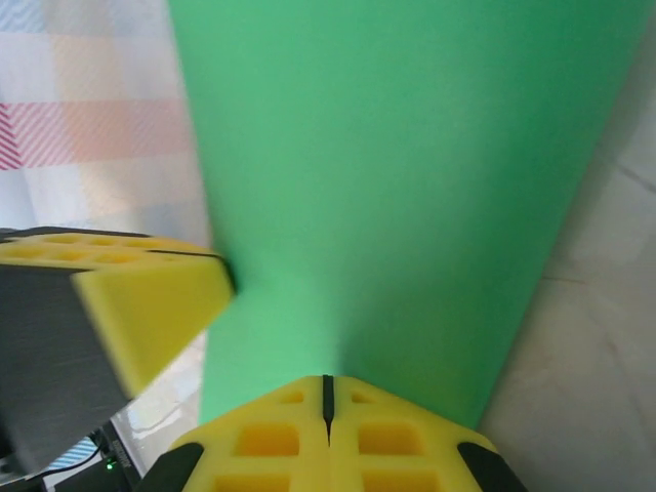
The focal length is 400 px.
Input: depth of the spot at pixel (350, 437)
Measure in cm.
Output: Roughly 6 centimetres from the viewpoint.
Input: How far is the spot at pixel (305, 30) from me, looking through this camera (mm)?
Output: Approximately 75 millimetres.
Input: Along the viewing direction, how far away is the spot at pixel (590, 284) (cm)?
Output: Looks like 5 centimetres.
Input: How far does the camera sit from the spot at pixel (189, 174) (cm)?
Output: 13 centimetres from the camera.
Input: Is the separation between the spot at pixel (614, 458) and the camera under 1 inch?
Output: No
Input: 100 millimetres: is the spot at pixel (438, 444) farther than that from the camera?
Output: No
